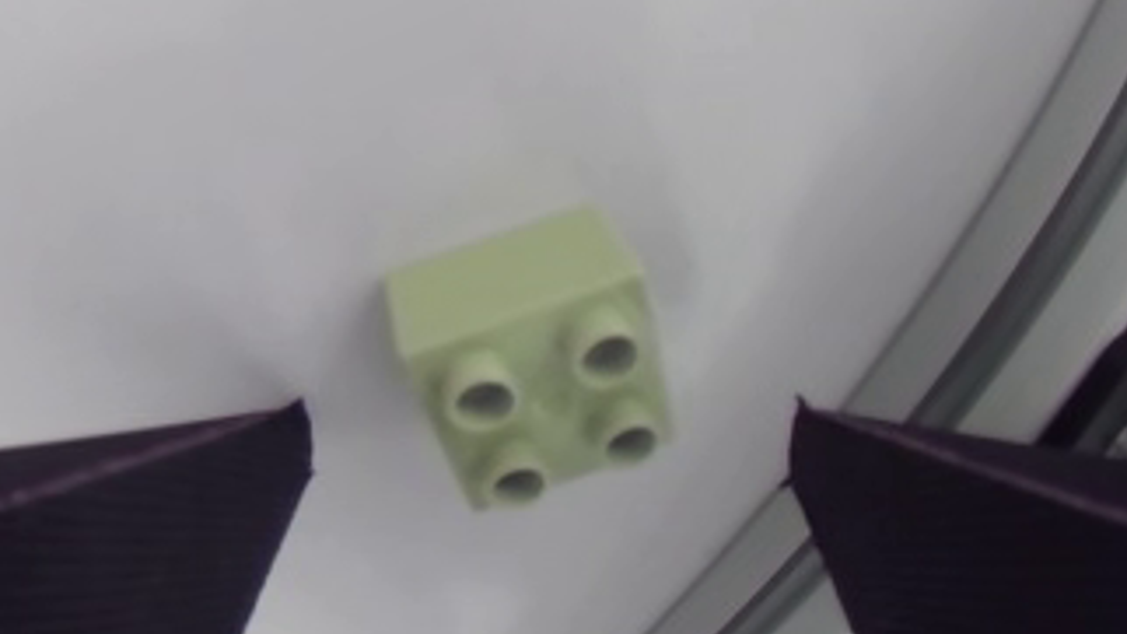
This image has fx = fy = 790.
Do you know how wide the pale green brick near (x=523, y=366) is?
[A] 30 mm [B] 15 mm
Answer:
A
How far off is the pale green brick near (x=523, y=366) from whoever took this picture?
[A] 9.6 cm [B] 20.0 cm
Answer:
A
